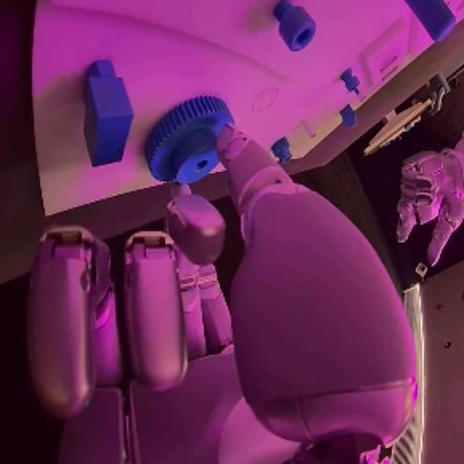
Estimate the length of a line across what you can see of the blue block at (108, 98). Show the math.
Physical size ~ 3.0 cm
Opposite edges: (108, 60), (108, 164)
Size in the image = 164 - 60 = 104 px
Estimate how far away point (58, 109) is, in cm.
6.1
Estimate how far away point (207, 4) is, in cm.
6.1
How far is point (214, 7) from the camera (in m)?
0.063
